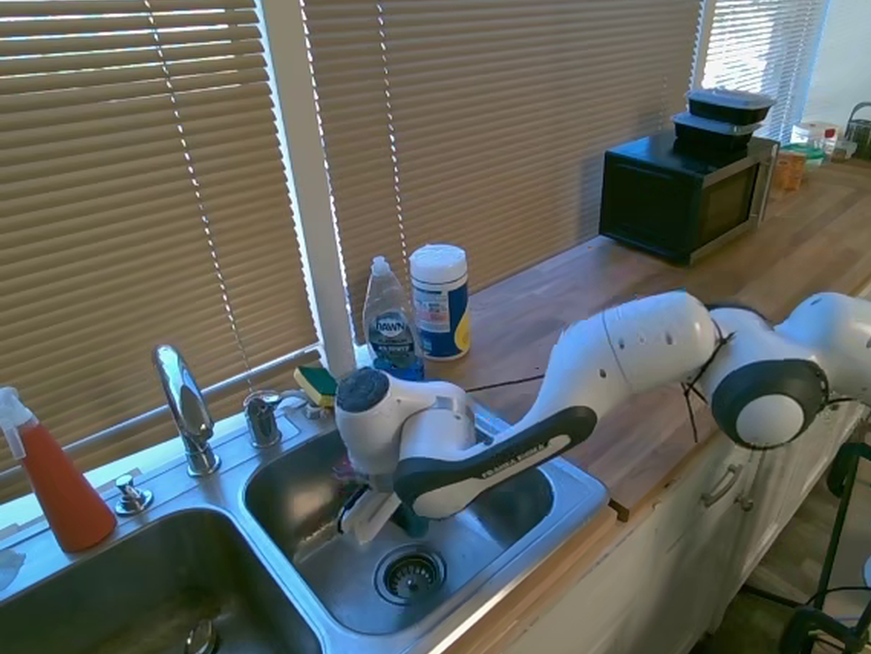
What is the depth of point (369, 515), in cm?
85.7
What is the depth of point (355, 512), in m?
0.830
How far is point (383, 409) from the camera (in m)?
0.746
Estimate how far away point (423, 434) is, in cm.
74.2
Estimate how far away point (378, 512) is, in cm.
87.3
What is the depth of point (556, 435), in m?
0.686
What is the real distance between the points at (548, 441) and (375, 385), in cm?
22.5
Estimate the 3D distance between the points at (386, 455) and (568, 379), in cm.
27.3
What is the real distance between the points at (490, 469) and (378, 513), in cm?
26.0
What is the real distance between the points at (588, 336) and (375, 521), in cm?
42.3
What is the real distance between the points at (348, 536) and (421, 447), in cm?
22.1
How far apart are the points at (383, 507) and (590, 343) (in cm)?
40.7
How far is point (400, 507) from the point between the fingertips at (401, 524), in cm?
6.9
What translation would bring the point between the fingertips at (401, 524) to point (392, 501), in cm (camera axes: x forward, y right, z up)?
-10.0, 0.1, 6.7
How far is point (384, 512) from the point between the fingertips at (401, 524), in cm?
12.3
